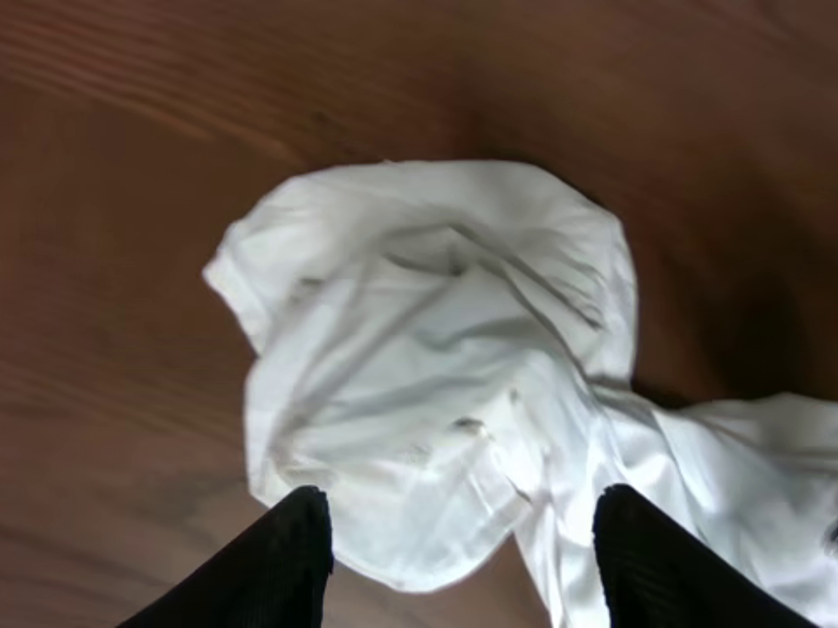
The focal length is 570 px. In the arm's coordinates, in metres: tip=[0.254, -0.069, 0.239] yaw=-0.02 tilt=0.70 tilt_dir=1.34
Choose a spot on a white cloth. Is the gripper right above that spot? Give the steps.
White cloth: at (432, 426)
Going straight down, the gripper lands at: (399, 469)
Error right in the image ≈ 0.014 m
Error up in the image ≈ 0.019 m
Image right, in the arm's axes = (cos(yaw), sin(yaw)) = (cos(-0.02), sin(-0.02)) = (1.000, -0.020)
Image up, in the arm's axes = (-sin(yaw), cos(yaw)) = (0.020, 1.000)
Move = error right × image right + error up × image up = 0.014 × (1.000, -0.020) + 0.019 × (0.020, 1.000) = (0.014, 0.019) m
Target = tip + move = (0.254, -0.069) + (0.014, 0.019) = (0.268, -0.050) m
Length of the move = √(0.014² + 0.019²) = 0.024 m
Lined up (within 0.02 m)? 0.024 ≥ 0.02, so no
